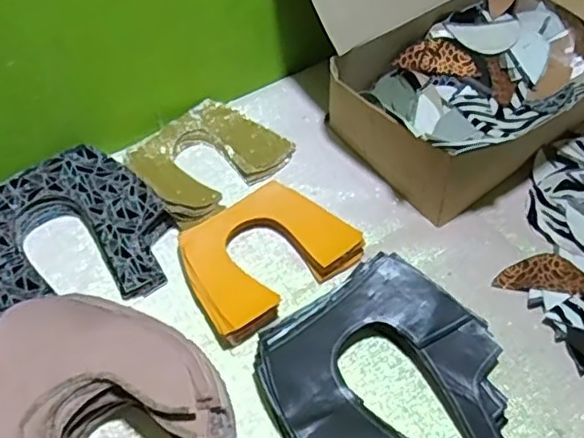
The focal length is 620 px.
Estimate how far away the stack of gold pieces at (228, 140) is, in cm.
70.3
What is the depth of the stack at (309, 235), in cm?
61.8
